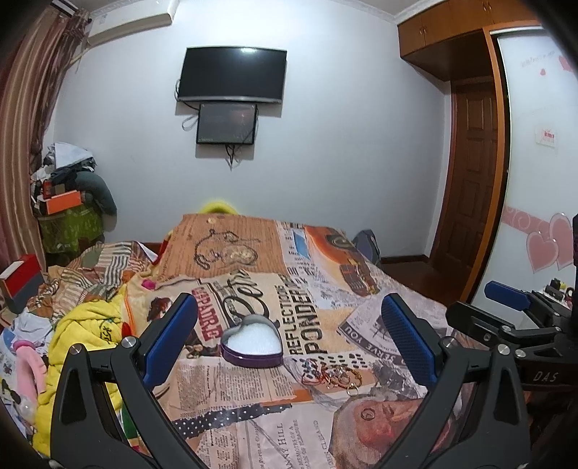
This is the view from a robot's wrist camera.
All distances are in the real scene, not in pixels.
### Distance between point (308, 173) and point (240, 197) please
Round it.
approx 53 cm

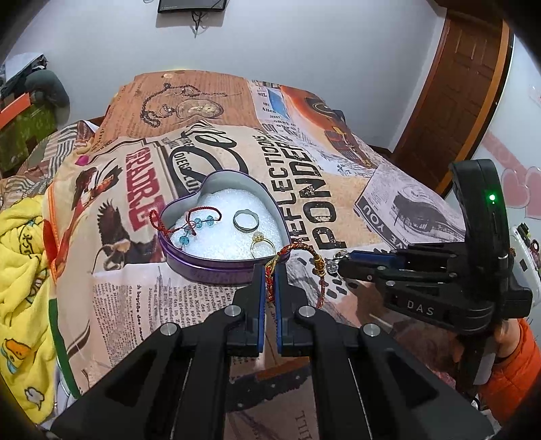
### Distance between point (336, 146) and point (432, 126) please
Round it.
approx 172 cm

